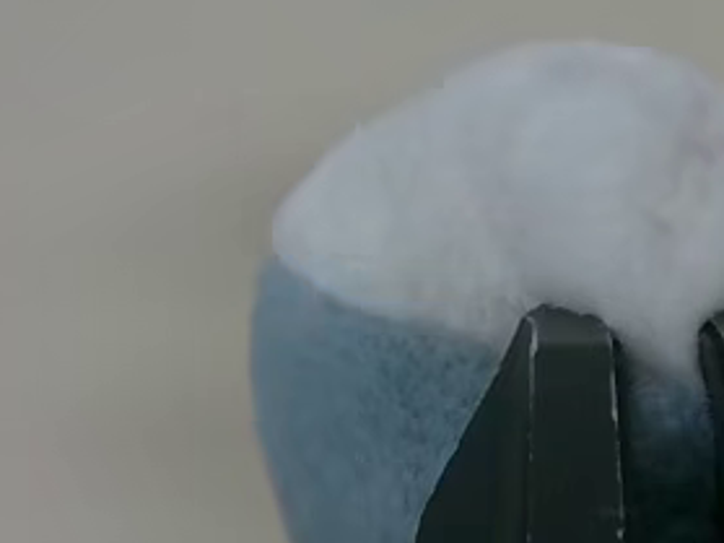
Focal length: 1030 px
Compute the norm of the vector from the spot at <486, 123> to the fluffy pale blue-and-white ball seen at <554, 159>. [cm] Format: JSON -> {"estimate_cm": 1.0}
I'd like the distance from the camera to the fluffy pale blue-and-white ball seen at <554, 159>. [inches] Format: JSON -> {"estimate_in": 3.7}
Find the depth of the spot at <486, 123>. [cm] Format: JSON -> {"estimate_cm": 10.2}
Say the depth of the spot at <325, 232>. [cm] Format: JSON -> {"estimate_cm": 11.0}
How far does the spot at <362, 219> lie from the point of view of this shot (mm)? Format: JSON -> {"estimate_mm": 109}
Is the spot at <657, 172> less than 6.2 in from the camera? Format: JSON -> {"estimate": true}
